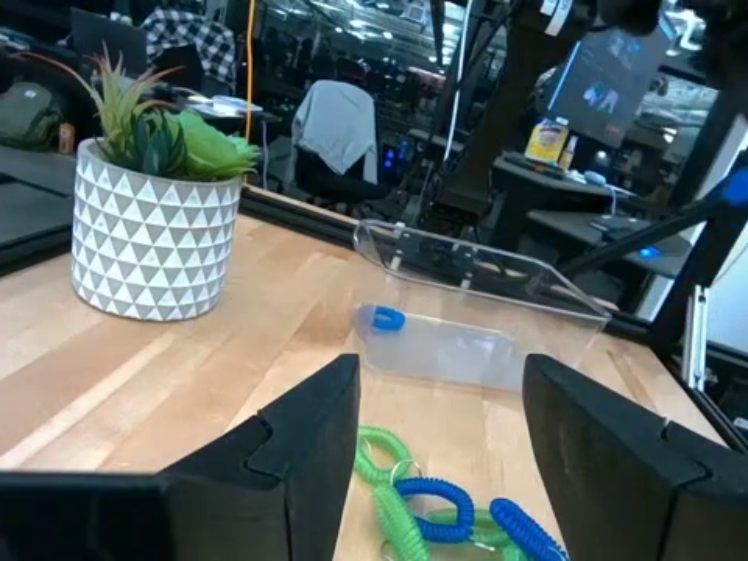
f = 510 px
If the hand keeps moving straight where it points, how far until the fingertips are level with the green coil at pixel (x=373, y=435)? I need it in millimeters. No need to be exact. Digits only.
214
Which way in the onboard image, up or down, gets the tool pointing at the green coil at pixel (x=373, y=435)?
down
How far would my fingertips travel in a straight line to get to the plant pot at pixel (x=151, y=220)? I need it in millimeters. No need to be exact. Digits only.
351
